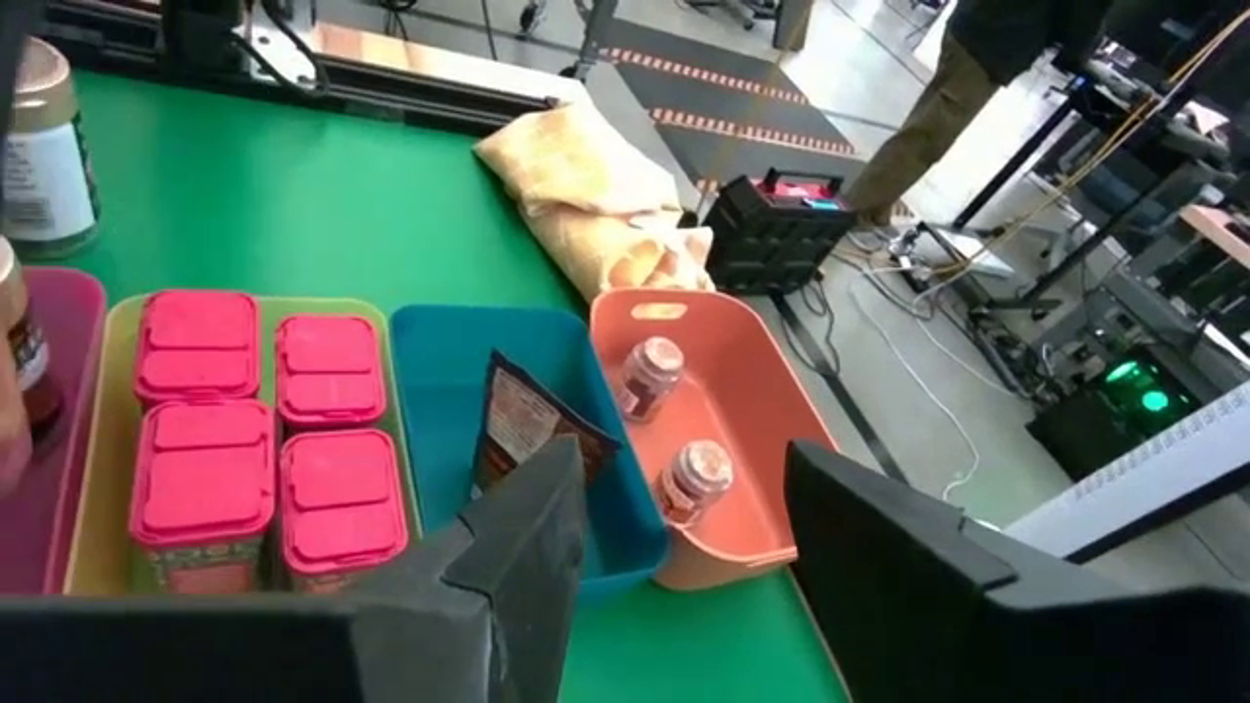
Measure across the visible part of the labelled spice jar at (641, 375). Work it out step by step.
Real span ≈ 3.8 cm
Edges: (624, 367), (671, 390)
Span in the image = √((671 − 624)² + (390 − 367)²) = 52 px
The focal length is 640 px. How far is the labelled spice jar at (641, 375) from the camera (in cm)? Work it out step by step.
Depth = focal length × real span ÷ span in the image = 640 × 3.8 ÷ 52 = 46.8 cm
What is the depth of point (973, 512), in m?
1.958
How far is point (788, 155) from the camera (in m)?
3.171
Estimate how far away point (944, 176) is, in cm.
359.7
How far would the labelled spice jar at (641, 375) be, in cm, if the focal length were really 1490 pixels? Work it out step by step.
Depth = focal length × real span ÷ span in the image = 1490 × 3.8 ÷ 52 = 108.9 cm
